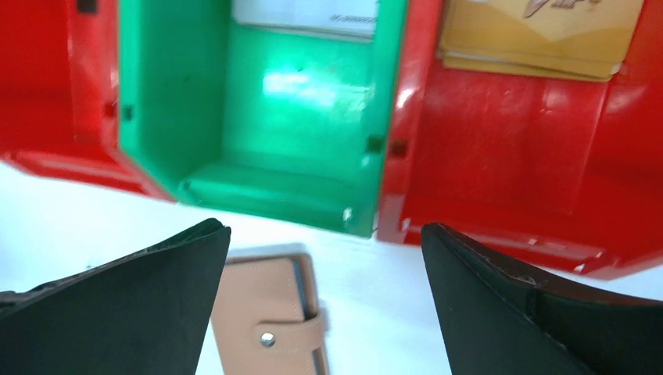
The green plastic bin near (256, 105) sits 11 centimeters from the gripper's fingertips.
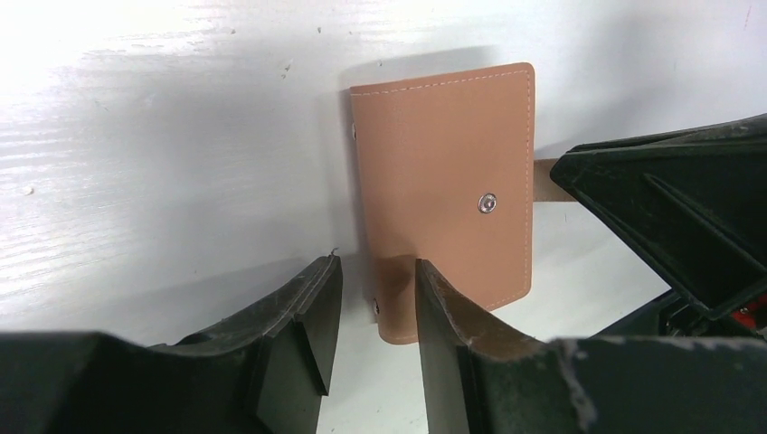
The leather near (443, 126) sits 6 centimeters from the gripper's fingertips.
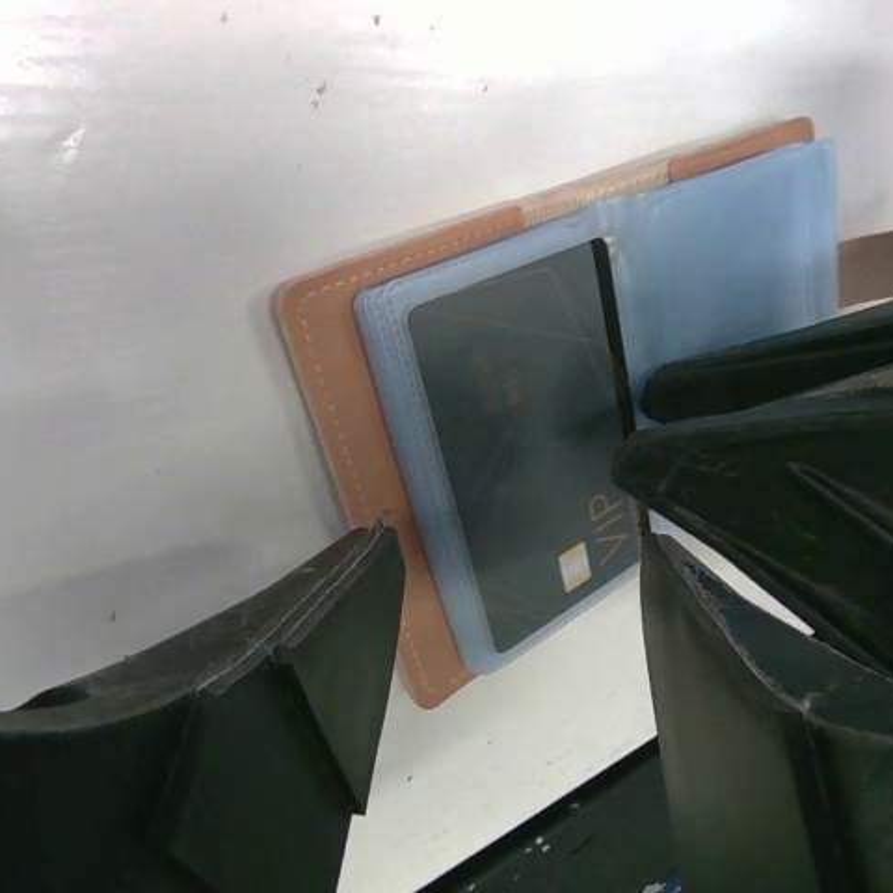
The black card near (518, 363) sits 4 centimeters from the gripper's fingertips.
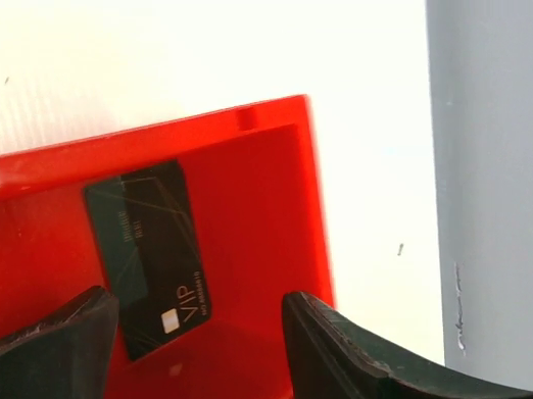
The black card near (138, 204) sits 8 centimeters from the gripper's fingertips.
